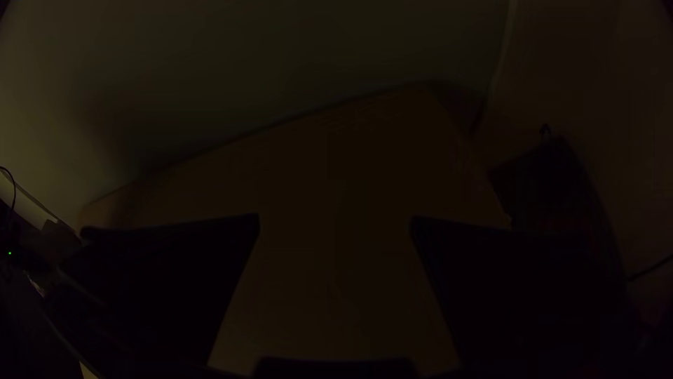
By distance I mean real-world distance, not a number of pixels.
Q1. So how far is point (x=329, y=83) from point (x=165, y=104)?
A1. Taking depth into account, point (x=329, y=83) and point (x=165, y=104) are 335 millimeters apart.

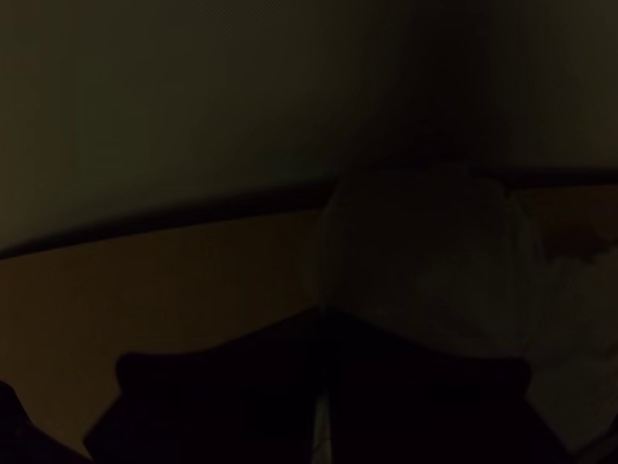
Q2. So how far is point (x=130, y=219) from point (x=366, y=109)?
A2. Taking depth into account, point (x=130, y=219) and point (x=366, y=109) are 189 millimeters apart.

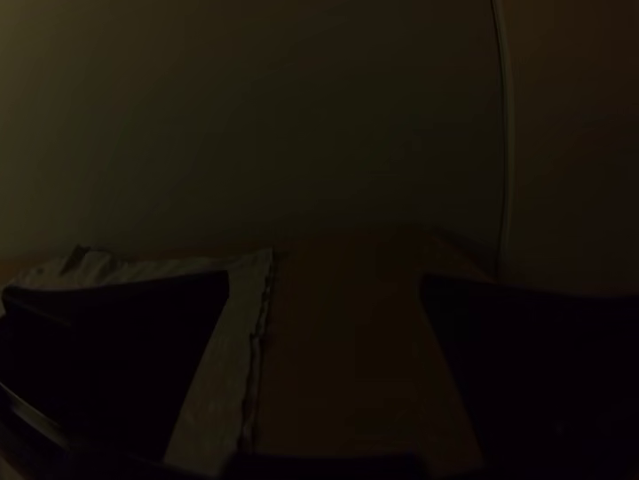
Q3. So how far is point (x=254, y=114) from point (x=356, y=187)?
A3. Taking depth into account, point (x=254, y=114) and point (x=356, y=187) are 240 millimeters apart.

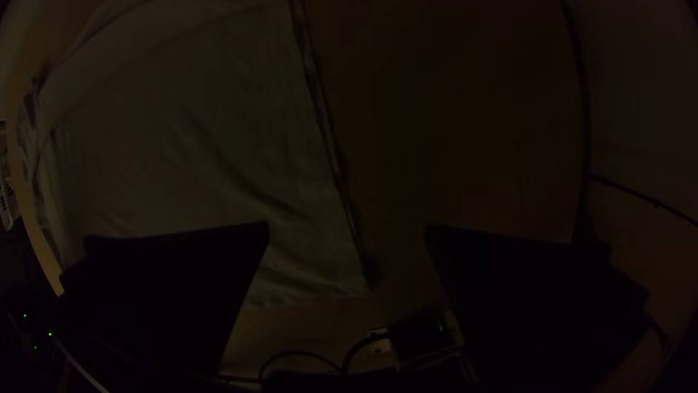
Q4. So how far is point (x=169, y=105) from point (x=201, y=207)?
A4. Taking depth into account, point (x=169, y=105) and point (x=201, y=207) are 97 millimeters apart.

